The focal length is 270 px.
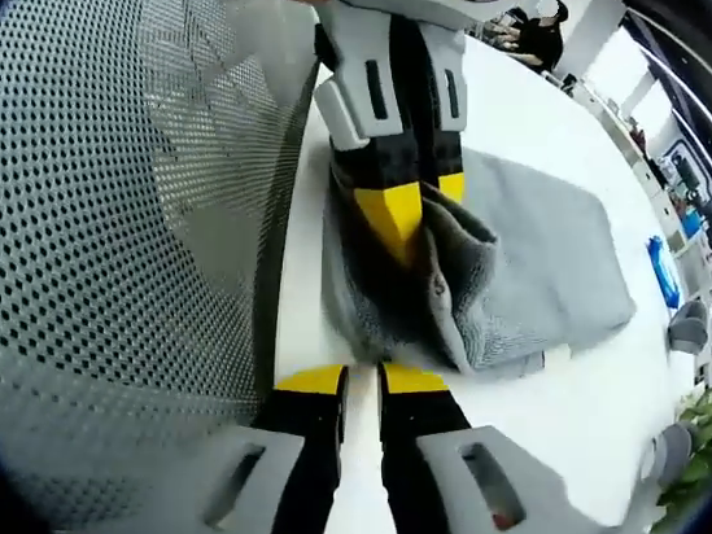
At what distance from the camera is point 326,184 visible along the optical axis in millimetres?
175

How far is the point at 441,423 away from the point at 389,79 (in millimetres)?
127

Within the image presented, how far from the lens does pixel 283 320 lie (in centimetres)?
13.3

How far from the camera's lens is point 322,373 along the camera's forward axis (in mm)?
104

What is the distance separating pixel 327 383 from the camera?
0.313 feet

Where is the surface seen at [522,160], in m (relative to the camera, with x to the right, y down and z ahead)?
(0.196, -0.121, 0.262)

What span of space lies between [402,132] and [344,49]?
0.04 meters

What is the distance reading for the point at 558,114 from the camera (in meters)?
0.46

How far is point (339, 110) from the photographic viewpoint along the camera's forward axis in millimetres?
95

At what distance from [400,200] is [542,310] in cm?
14.2

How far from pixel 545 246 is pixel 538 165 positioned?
0.15m

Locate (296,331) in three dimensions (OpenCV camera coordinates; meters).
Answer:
(-0.030, 0.032, 0.133)

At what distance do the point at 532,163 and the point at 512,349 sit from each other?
24.3 cm

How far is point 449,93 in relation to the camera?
0.382 feet

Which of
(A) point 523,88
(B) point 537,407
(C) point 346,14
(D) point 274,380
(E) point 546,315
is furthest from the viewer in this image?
(A) point 523,88

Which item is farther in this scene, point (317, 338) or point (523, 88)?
point (523, 88)

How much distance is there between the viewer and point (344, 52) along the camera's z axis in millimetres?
82

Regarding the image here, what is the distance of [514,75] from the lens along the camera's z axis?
480 millimetres

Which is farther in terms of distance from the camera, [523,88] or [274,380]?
[523,88]

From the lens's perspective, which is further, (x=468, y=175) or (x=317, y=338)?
(x=468, y=175)

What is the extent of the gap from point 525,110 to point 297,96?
1.346 ft

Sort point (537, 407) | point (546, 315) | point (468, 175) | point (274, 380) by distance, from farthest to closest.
point (468, 175), point (546, 315), point (537, 407), point (274, 380)

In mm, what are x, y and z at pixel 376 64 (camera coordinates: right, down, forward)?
(9, -82, 90)
